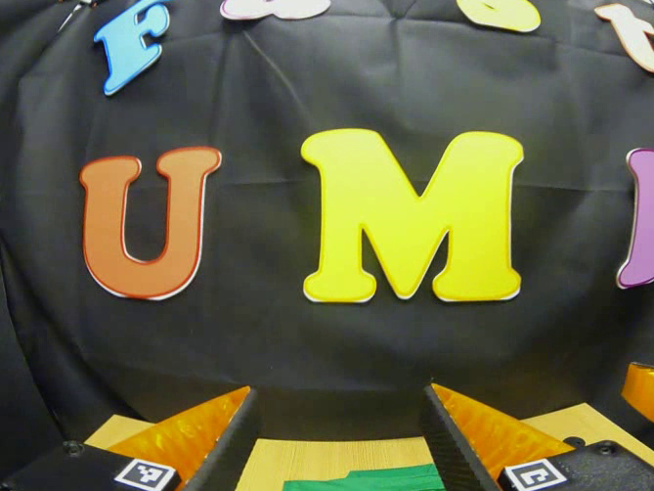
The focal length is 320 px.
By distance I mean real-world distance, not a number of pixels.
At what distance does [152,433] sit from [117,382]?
0.52 m

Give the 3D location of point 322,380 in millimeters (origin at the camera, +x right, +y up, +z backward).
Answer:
(-9, -233, -435)

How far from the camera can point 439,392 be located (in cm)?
12.0

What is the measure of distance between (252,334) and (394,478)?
0.41 m

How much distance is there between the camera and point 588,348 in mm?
423

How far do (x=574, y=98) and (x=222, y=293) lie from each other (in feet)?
2.58

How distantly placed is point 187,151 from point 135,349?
375 millimetres

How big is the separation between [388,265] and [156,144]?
42.0 cm

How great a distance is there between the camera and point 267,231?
0.44 metres

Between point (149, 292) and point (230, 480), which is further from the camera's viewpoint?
point (149, 292)

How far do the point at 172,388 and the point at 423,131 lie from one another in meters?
0.62

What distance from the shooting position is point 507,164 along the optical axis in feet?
1.37

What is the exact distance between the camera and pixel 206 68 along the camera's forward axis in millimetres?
424

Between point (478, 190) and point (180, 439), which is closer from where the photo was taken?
point (180, 439)

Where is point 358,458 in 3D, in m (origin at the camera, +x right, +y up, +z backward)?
(0.057, -0.471, -0.479)

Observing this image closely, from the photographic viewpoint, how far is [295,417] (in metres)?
0.45

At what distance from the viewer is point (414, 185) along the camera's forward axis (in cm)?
42.2

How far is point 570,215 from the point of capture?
1.368 ft

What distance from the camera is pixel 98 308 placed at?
1.401 feet

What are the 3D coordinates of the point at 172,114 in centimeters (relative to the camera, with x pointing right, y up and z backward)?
(-25.1, 24.6, -42.6)

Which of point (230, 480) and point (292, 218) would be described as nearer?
point (230, 480)
